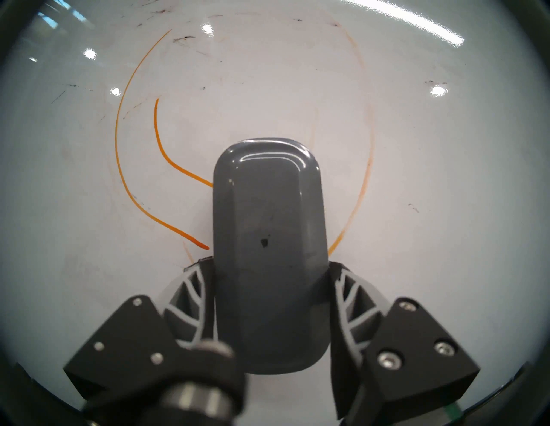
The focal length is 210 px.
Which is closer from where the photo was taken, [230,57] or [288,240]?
[288,240]

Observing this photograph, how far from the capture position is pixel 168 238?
151 mm

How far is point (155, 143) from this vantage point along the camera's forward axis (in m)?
0.15

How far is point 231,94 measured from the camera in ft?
0.48

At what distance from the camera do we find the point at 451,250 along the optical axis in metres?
0.13

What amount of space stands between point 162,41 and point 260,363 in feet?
0.81

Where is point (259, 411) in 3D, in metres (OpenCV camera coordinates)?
(-0.010, 0.165, 0.143)

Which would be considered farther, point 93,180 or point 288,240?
point 93,180

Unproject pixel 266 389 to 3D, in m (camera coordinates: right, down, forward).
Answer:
(-0.004, 0.140, 0.143)

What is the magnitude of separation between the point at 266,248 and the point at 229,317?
4.0 centimetres

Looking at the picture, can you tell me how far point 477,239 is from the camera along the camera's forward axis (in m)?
0.13

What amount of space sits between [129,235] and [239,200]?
0.363 ft

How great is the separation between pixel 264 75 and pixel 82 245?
8.13 inches

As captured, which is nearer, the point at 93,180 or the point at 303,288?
the point at 303,288

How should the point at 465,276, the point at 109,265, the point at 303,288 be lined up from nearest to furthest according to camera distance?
the point at 303,288, the point at 465,276, the point at 109,265

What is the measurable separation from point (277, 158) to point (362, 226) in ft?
0.25

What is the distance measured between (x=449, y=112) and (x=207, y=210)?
0.641 feet

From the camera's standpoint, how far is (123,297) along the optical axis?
15.3cm

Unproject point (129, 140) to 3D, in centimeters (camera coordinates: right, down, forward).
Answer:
(-11.4, -5.5, 15.4)

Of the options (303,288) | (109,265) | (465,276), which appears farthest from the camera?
(109,265)

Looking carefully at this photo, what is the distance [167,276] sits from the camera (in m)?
0.15

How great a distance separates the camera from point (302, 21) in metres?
0.14

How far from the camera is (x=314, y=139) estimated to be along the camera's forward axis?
14.2cm
